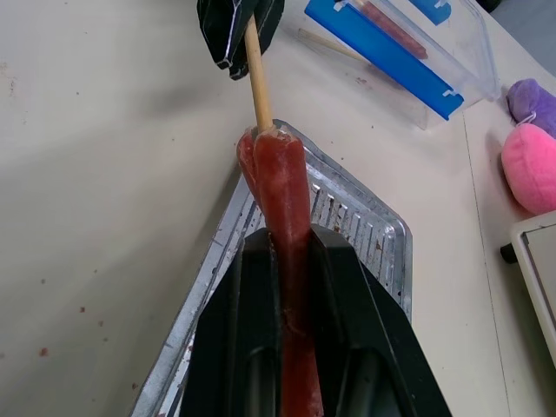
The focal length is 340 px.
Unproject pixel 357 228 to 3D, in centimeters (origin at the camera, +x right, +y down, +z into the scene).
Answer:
(5.6, 1.4, 22.9)

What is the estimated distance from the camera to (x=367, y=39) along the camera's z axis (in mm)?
253

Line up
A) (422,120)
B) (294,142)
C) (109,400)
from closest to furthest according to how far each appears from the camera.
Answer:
(294,142) → (109,400) → (422,120)

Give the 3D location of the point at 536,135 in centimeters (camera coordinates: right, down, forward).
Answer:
(29.4, -8.1, 38.0)

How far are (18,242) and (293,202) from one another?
0.350 feet

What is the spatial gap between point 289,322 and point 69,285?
0.094 meters

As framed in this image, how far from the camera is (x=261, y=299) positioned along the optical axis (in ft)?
0.205

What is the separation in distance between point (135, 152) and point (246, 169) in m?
0.086

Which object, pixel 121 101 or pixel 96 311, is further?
pixel 121 101

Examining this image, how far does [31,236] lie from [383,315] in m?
0.128

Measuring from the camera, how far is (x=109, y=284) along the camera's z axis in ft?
0.443

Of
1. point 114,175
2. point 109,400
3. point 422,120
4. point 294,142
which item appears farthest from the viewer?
point 422,120

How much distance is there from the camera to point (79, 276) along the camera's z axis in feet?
0.430

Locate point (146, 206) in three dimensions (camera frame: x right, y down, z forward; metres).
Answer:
(-0.057, -0.001, 0.155)

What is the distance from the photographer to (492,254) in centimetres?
32.6

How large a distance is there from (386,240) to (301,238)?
170 mm

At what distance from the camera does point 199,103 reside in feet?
0.631

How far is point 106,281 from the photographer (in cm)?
13.5

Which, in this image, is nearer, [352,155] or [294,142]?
[294,142]

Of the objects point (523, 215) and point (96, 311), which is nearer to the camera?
point (96, 311)

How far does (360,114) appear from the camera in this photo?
29.4 cm

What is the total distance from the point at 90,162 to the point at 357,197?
0.163 meters

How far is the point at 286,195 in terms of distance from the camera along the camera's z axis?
85mm
